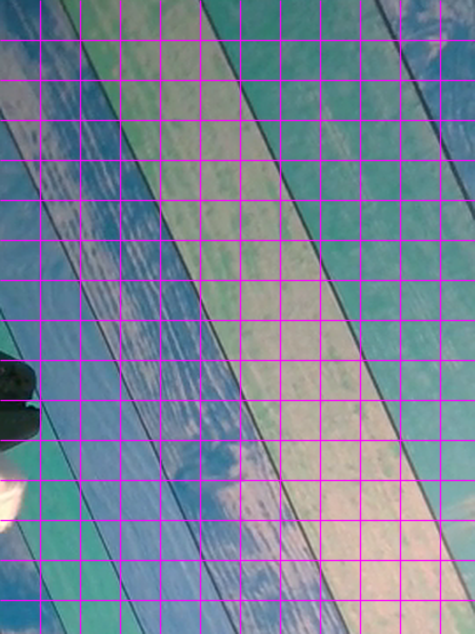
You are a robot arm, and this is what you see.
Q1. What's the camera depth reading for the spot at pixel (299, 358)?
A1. 45.7 centimetres

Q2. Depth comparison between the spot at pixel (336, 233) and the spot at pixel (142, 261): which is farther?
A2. The spot at pixel (142, 261)

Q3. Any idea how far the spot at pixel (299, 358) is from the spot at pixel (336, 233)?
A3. 8.5 centimetres

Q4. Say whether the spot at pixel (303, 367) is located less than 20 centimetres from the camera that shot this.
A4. No

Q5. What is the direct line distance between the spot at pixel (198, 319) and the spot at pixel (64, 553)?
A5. 26.8 centimetres

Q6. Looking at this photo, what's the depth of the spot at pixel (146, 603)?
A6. 55.6 centimetres

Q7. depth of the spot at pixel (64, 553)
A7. 59.9 centimetres

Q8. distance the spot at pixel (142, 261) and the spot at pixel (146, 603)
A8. 28.4 centimetres

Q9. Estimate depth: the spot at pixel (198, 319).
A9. 49.3 centimetres

